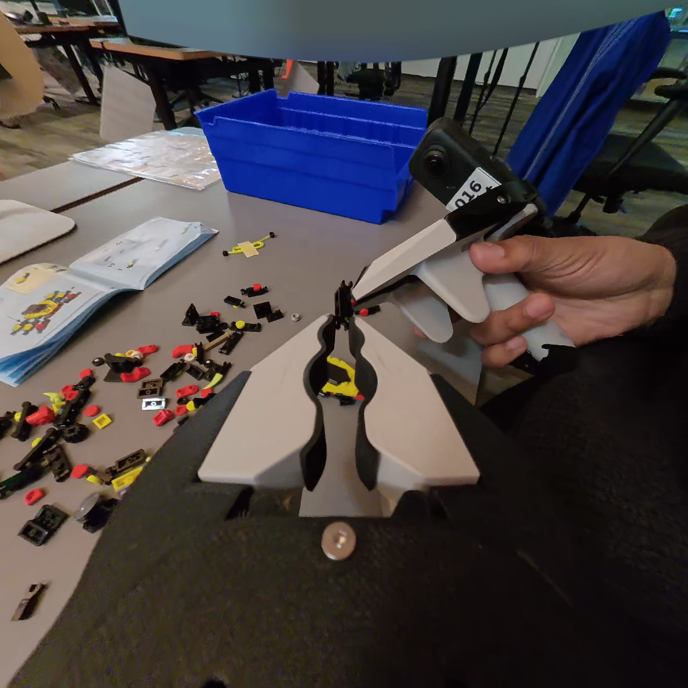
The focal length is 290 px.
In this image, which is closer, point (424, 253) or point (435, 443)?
point (435, 443)

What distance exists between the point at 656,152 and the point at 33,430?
7.023 ft

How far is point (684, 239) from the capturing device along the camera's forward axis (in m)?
0.180

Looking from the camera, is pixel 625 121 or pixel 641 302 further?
pixel 625 121

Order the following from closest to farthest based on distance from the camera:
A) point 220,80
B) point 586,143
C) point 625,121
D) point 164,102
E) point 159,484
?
1. point 159,484
2. point 586,143
3. point 164,102
4. point 625,121
5. point 220,80

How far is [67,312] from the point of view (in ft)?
0.840

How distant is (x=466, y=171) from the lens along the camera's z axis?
0.221m

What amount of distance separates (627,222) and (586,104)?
149.2cm

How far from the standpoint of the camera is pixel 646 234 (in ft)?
0.694

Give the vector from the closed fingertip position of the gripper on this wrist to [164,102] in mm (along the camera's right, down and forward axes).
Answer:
(-1198, -1595, 1772)

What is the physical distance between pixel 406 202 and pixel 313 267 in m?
0.234

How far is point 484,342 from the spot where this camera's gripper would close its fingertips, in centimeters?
12.3

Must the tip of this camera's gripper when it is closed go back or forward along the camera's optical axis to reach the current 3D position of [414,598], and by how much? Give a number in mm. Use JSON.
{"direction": "back", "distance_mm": 109}

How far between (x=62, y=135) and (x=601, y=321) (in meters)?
4.200

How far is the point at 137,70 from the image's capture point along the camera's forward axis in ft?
7.346

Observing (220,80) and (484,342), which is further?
(220,80)

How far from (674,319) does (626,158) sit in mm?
1546

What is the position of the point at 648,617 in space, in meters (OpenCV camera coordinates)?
(0.109, 0.098, 0.104)

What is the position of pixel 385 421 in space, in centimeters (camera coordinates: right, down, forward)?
(1.1, 2.1, 7.8)

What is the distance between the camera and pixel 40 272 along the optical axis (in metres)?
0.286

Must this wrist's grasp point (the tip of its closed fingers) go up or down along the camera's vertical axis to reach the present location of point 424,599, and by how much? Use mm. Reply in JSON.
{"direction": "down", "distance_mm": 53}

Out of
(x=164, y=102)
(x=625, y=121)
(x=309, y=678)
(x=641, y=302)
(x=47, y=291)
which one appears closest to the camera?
(x=309, y=678)

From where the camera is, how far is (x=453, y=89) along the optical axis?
13.816 ft

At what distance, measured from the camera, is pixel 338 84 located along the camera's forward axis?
4052 mm

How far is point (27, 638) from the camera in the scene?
14.0cm

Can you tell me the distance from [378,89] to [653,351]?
378.5cm

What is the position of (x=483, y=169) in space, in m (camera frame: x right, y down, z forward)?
(0.104, -0.130, 0.215)
